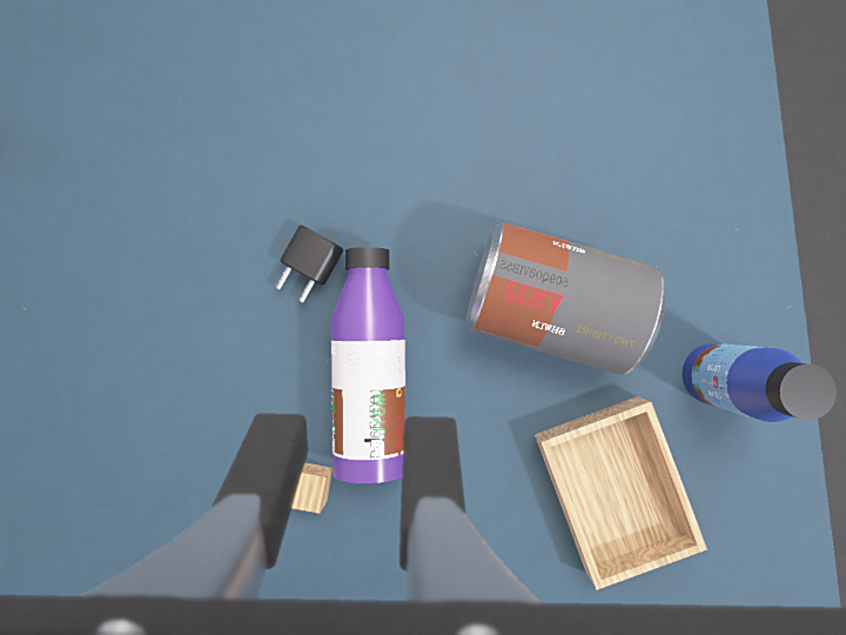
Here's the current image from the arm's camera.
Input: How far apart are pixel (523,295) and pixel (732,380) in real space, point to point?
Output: approx. 136mm
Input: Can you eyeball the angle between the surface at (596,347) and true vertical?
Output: approx. 47°
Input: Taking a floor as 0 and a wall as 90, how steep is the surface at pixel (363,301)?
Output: approx. 22°
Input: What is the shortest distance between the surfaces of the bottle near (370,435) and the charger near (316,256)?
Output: approx. 7mm
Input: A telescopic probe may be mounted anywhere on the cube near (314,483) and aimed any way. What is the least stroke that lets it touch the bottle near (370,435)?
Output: approx. 6mm
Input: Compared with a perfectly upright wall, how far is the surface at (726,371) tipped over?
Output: approx. 0°
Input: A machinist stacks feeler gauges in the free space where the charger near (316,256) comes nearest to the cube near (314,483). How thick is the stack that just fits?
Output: approx. 115mm
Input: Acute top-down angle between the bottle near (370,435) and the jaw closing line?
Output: approx. 88°
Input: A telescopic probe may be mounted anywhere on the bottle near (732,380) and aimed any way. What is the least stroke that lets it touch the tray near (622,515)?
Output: approx. 34mm
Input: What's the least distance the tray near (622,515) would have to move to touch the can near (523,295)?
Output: approx. 28mm
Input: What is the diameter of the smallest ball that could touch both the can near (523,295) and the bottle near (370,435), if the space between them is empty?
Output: approx. 41mm
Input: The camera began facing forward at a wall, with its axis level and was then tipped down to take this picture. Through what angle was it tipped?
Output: approx. 89°
